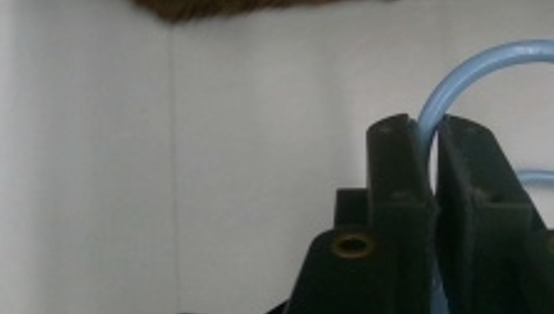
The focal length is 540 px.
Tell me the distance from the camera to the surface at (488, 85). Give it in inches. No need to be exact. Somewhere near 7 inches.
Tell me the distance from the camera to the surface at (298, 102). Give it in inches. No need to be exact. Somewhere near 7 inches.
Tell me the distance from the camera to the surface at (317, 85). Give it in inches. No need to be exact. Somewhere near 7 inches.
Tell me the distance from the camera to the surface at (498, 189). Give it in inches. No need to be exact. Somewhere near 3 inches.
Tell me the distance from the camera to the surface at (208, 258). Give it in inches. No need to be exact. Somewhere near 7 inches.
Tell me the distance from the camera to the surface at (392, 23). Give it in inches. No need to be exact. Somewhere near 7 inches.
